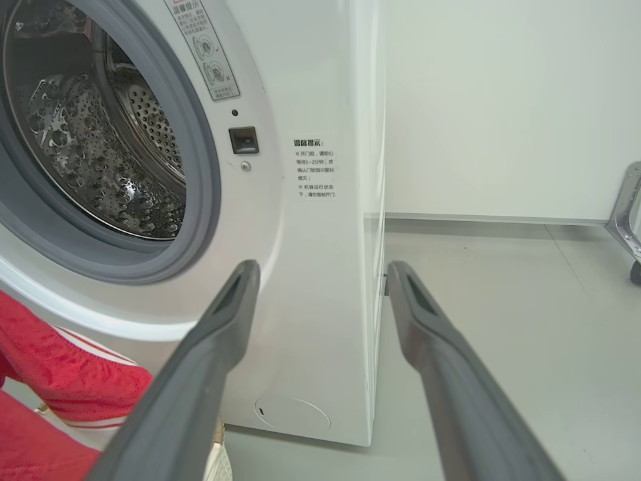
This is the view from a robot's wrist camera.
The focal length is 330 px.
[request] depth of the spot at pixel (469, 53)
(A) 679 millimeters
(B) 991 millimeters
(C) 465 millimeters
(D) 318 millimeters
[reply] A
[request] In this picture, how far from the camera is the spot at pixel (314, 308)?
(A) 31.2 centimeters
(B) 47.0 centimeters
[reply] A
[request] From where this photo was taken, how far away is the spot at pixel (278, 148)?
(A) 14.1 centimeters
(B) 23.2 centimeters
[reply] B
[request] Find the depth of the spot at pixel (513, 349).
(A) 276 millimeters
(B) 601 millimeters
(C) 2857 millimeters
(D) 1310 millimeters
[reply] B
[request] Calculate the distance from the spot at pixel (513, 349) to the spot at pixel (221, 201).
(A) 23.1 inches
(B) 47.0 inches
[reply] A
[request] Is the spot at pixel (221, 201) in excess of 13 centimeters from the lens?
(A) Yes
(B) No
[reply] A
